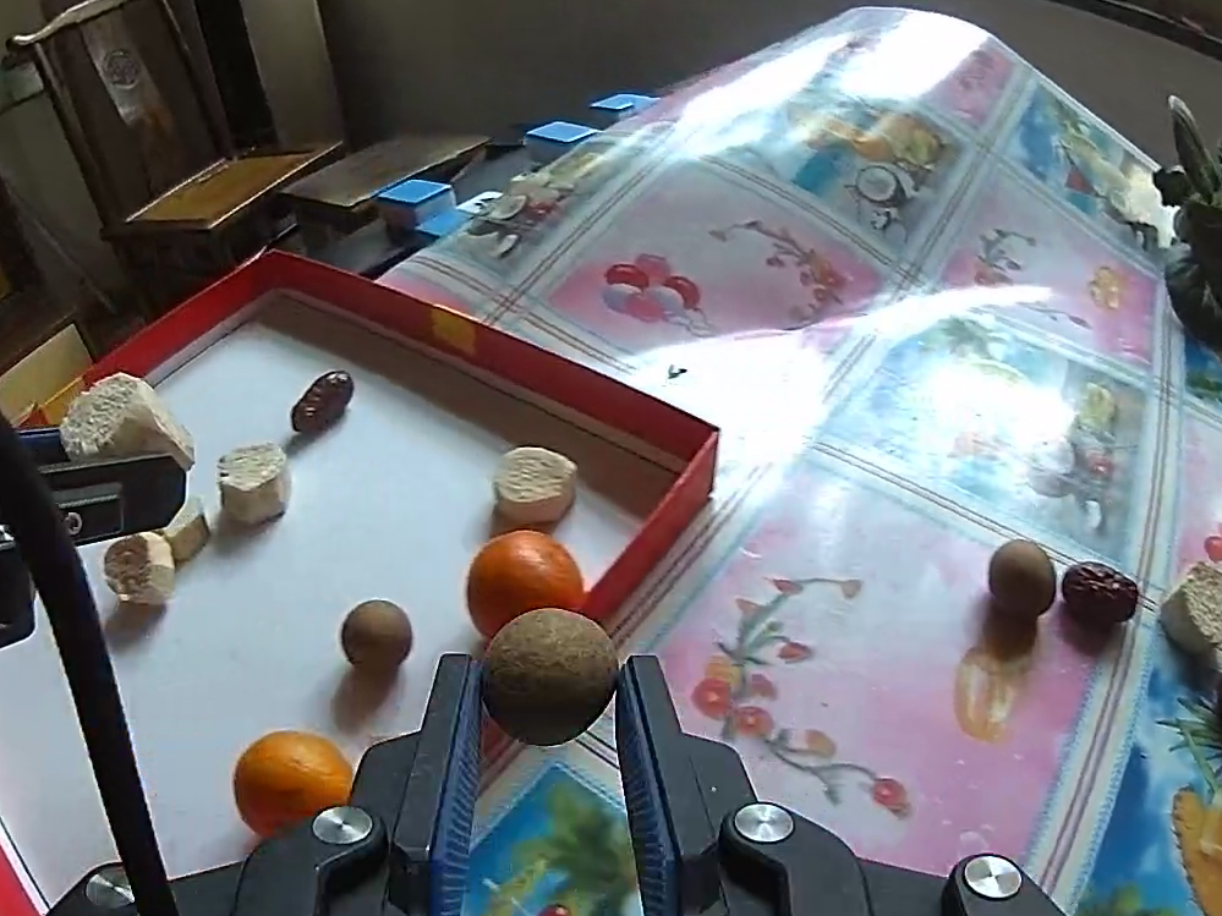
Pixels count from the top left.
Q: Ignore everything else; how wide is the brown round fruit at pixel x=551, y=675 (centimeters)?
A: 2.3 centimeters
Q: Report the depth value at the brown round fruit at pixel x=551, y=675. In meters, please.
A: 0.114 meters
